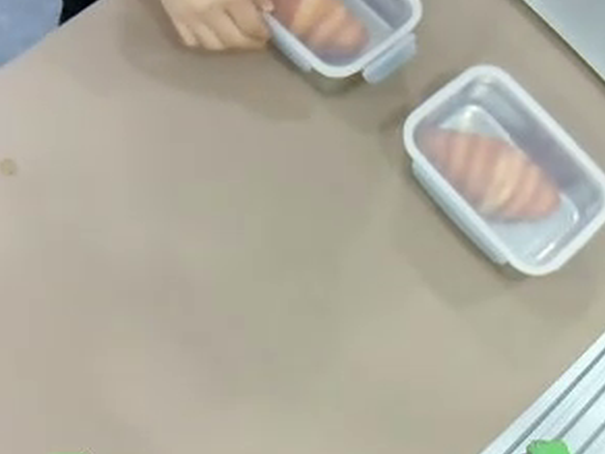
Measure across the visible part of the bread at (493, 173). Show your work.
Real size ≈ 12.1 cm
Edges: (451, 131), (539, 219)
Size in pixels = √((539 − 451)² + (219 − 131)²) = 124 px
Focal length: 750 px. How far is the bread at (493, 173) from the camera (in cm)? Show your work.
Depth = focal length × real size ÷ size in pixels = 750 × 12.1 ÷ 124 = 73.2 cm
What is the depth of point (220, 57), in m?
0.74
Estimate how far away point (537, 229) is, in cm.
70.7
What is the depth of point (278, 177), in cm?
70.7
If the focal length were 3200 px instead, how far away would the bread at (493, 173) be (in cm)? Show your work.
Depth = focal length × real size ÷ size in pixels = 3200 × 12.1 ÷ 124 = 312.3 cm
